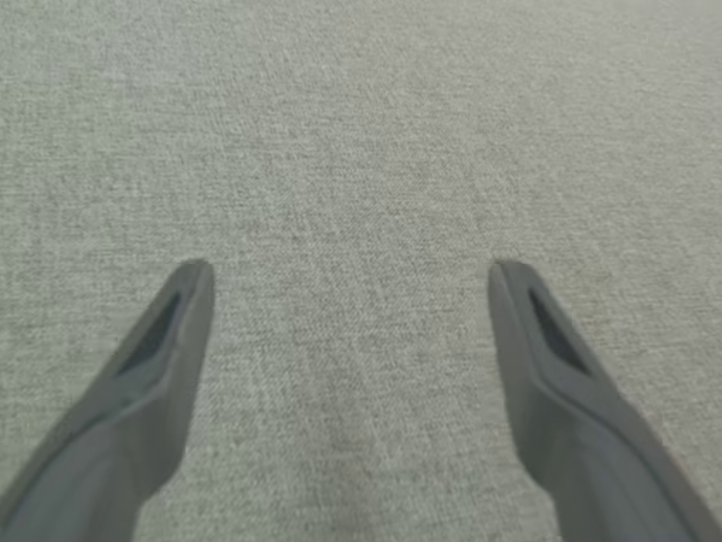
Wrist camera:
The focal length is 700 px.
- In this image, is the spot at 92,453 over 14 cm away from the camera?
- no
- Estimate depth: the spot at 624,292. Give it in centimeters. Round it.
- 19 cm
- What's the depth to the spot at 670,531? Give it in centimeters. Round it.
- 6 cm
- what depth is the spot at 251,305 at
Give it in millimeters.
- 155 mm
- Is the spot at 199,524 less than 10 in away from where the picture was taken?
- yes
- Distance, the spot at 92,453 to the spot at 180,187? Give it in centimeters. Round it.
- 11 cm
